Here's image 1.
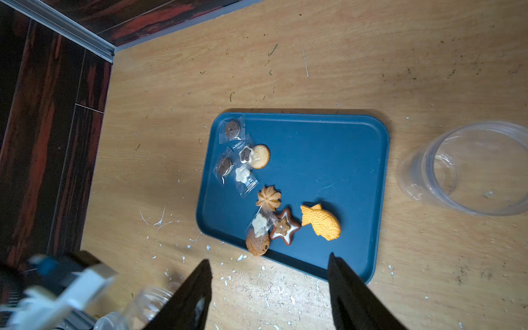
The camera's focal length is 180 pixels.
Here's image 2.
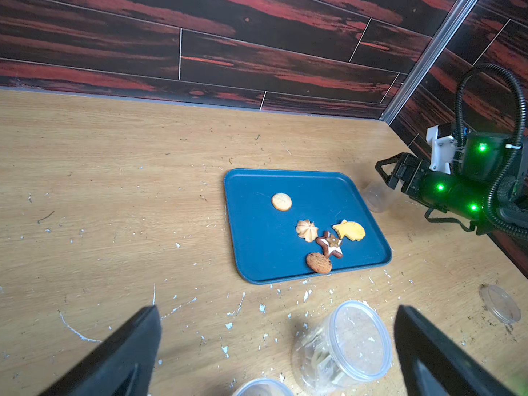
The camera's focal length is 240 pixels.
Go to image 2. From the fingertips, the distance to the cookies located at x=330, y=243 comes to 35.2 centimetres.
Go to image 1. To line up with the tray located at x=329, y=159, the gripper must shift right.
